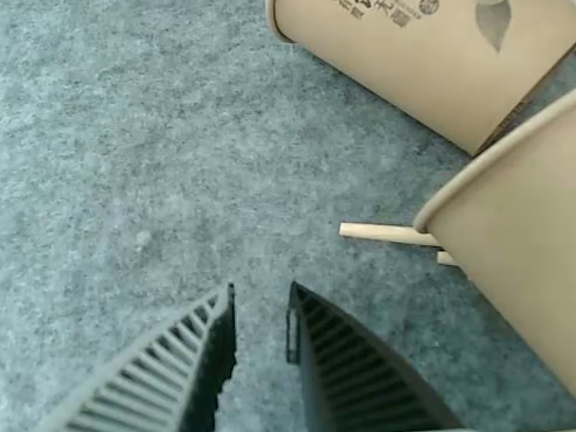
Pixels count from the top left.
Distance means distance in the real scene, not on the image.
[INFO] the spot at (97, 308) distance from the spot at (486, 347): 0.11 meters.
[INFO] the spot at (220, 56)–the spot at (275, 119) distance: 0.03 meters.
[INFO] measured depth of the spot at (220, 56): 0.18 meters.
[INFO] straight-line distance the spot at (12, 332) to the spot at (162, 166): 0.07 meters.
